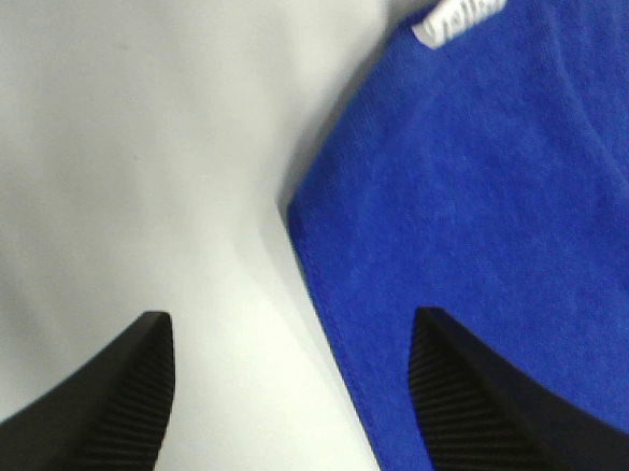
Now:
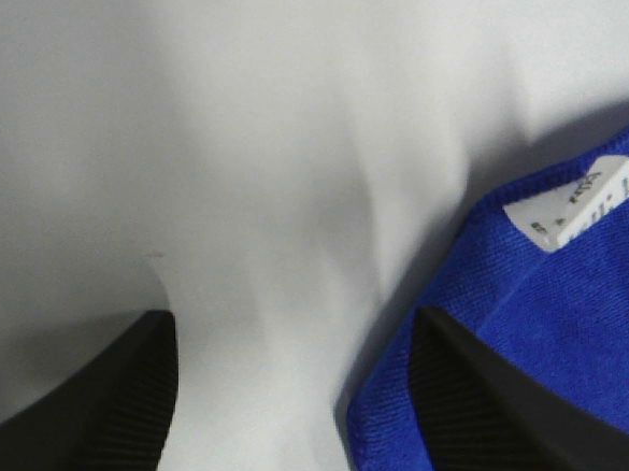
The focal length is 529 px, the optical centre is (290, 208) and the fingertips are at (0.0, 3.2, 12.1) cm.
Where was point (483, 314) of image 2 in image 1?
[397, 121]
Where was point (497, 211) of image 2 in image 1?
[406, 31]
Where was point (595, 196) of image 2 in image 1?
out of view
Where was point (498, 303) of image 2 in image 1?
[410, 113]
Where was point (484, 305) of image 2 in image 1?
[396, 110]
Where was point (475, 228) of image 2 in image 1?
[389, 47]
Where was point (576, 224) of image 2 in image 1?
[447, 11]
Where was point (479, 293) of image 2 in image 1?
[392, 101]
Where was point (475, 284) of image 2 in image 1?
[389, 94]
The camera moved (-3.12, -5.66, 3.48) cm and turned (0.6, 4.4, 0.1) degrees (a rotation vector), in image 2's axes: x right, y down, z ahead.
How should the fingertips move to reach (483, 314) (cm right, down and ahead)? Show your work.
Match in image 1: (397, 121)
Lens distortion: small
With the camera's turn undone = (397, 121) rotated by (-0.6, -4.4, -0.1) degrees = (355, 128)
Parallax in y = 128 − 314 = -186 px
Pixels from centre = 128 − 208 = -80 px
Depth = (focal length × move down − pixels from centre × move ahead) ÷ parallax = (529 × (-5.66) − (-80) × 3.48) ÷ (-186) = (-2994.14 − (-278.4)) ÷ (-186) = -2715.74 ÷ (-186) = 14.6 cm
Right of the camera = (x − centre x) × depth ÷ focal length = (483 − 290) × 14.6 ÷ 529 = 5.3 cm
Down from the camera = (y − centre y) × depth ÷ focal length = (314 − 208) × 14.6 ÷ 529 = 2.9 cm
Offset = (right, down, depth) − fingertips = (5.3, 2.9, 14.6) − (0.0, 3.2, 12.1) = (5.3, -0.3, 2.5) cm
Would closing now pinch that exact spot? no
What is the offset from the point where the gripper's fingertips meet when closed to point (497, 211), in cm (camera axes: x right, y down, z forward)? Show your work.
Match in image 1: (406, 31)
Lens distortion: small
With the camera's turn undone = (406, 31) rotated by (-0.6, -4.4, -0.1) degrees = (363, 39)
Parallax in y = 39 − 211 = -172 px
Pixels from centre = 39 − 208 = -169 px
Depth = (focal length × move down − pixels from centre × move ahead) ÷ parallax = (529 × (-5.66) − (-169) × 3.48) ÷ (-172) = (-2994.14 − (-588.12)) ÷ (-172) = -2406.02 ÷ (-172) = 14.0 cm
Right of the camera = (x − centre x) × depth ÷ focal length = (497 − 290) × 14.0 ÷ 529 = 5.5 cm
Down from the camera = (y − centre y) × depth ÷ focal length = (211 − 208) × 14.0 ÷ 529 = 0.1 cm
Offset = (right, down, depth) − fingertips = (5.5, 0.1, 14.0) − (0.0, 3.2, 12.1) = (5.5, -3.1, 1.9) cm
Would closing now pinch that exact spot? no
